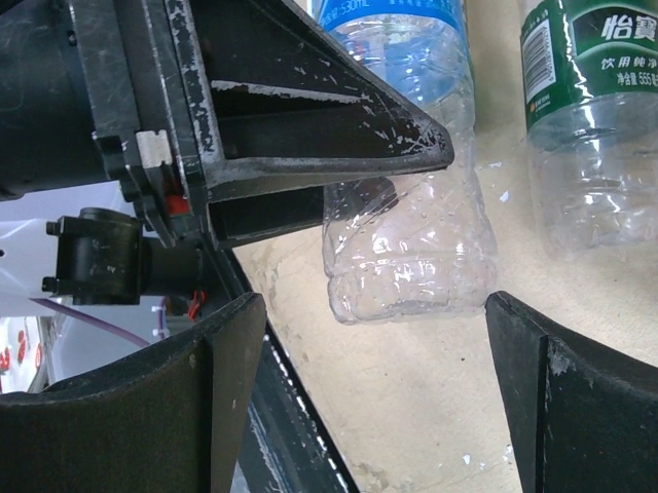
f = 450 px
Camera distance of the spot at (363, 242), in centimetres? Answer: Depth: 15.2 cm.
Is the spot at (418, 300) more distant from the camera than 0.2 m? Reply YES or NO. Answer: NO
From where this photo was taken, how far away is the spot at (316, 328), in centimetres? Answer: It's about 38.1 cm away.
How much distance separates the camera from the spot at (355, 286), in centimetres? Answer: Its depth is about 15.2 cm.
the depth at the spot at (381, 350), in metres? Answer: Somewhere near 0.325 m.
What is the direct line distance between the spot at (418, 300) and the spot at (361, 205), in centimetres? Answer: About 3.8 cm apart.
